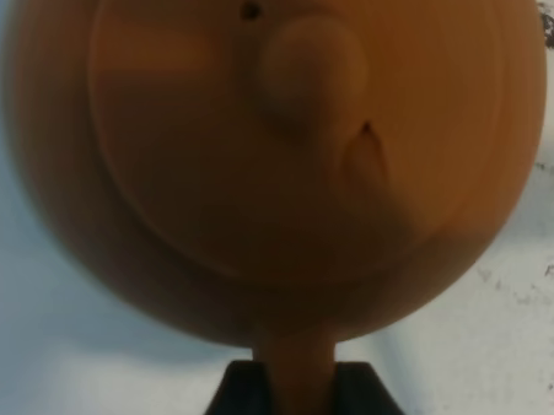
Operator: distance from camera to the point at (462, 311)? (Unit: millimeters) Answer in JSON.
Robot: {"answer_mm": 176}
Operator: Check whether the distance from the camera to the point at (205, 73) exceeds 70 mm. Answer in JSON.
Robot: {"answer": true}
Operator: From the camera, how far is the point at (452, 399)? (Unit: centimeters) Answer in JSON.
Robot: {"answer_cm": 17.8}
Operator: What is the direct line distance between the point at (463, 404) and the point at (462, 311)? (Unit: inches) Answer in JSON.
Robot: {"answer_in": 0.9}
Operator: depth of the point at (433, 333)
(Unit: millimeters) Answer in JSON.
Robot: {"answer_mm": 176}
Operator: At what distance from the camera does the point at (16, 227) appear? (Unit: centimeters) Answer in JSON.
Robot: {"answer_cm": 16.3}
